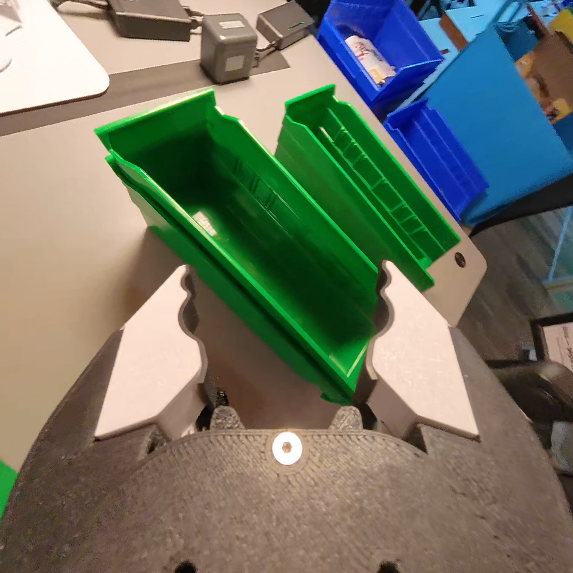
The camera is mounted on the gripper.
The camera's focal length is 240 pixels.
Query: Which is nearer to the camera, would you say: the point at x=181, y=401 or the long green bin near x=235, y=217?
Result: The point at x=181, y=401.
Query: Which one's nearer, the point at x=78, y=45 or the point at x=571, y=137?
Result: The point at x=78, y=45.
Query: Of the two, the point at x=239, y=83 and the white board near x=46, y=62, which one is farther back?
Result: The point at x=239, y=83.
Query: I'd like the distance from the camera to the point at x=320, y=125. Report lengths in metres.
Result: Approx. 0.365 meters.
